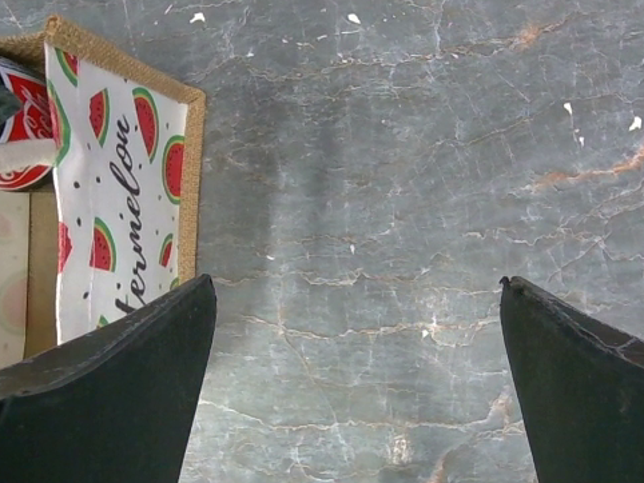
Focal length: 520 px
Q1. Find the distance between pixel (291, 375) and the camera. Measure in metres.
A1. 0.383 metres

Q2. Please tell me the depth of the table at (496, 220) as seen from the camera. Measure in metres.
A2. 0.356 metres

Q3. Distance of the table at (496, 220) relative to pixel (632, 110) (metres)?
A3. 0.120 metres

Q4. Pixel (621, 27) or pixel (543, 407): which one is farther away from the camera?
A4. Pixel (621, 27)

Q5. Nearer to camera: pixel (356, 342), or pixel (152, 330)?
A5. Pixel (152, 330)

Q6. Pixel (559, 159): more than 0.7 metres from the lens or not?
A6. No

